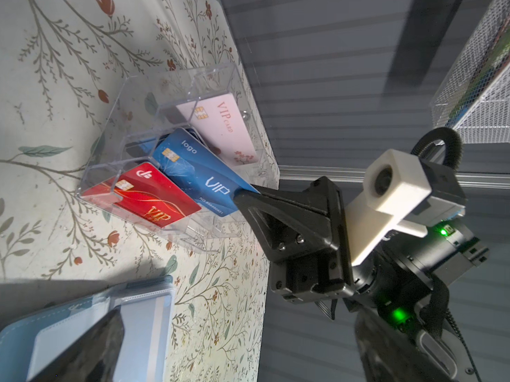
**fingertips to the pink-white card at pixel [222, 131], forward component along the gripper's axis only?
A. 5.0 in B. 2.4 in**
A. 5.0 in

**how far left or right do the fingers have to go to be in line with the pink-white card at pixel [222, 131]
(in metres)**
Left: 0.011 m

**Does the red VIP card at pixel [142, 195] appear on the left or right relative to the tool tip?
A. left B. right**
A. left

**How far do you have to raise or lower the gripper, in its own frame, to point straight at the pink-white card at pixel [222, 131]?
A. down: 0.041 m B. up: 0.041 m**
B. up: 0.041 m

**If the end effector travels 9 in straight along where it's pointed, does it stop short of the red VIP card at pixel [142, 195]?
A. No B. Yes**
A. No

